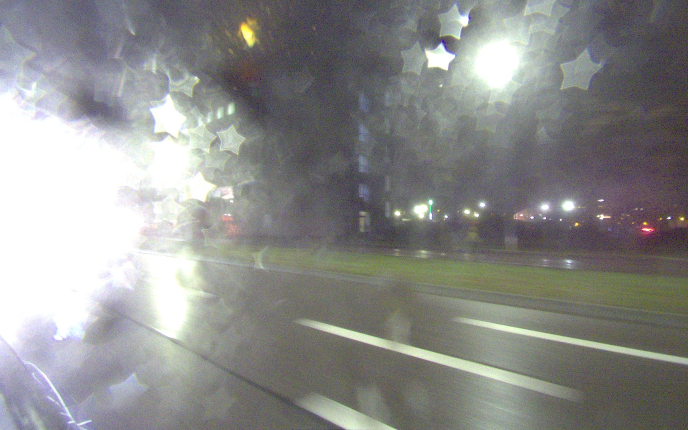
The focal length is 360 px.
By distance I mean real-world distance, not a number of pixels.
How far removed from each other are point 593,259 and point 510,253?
3.63 metres

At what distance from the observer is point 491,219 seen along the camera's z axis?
52.3 meters

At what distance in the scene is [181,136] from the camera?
64.0m

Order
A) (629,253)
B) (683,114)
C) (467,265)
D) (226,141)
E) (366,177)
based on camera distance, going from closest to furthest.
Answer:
(467,265)
(683,114)
(629,253)
(366,177)
(226,141)

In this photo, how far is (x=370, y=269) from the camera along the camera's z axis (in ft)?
30.8

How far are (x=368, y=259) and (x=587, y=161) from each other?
47.4 ft

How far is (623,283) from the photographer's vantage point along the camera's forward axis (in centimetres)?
701

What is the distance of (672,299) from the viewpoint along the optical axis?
5555 millimetres

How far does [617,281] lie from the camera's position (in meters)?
7.19

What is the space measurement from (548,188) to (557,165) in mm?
1396

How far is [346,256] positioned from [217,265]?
14.7 ft

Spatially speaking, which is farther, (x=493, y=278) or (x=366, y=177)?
(x=366, y=177)

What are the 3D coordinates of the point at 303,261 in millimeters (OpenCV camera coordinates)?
(-1103, 1455, 11151)

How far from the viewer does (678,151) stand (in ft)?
54.4

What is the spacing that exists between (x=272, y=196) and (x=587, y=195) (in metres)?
34.4

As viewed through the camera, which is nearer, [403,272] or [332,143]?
[403,272]

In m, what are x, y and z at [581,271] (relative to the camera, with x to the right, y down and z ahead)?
(6.11, 1.41, 9.01)

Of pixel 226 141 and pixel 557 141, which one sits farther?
pixel 226 141

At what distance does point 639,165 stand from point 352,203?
33119mm

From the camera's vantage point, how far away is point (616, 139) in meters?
17.0

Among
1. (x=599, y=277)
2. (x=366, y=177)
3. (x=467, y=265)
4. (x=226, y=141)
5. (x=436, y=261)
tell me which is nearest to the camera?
(x=599, y=277)

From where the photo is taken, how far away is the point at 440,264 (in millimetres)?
10465

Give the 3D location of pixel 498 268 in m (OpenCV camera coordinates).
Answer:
(4.19, 1.40, 9.37)
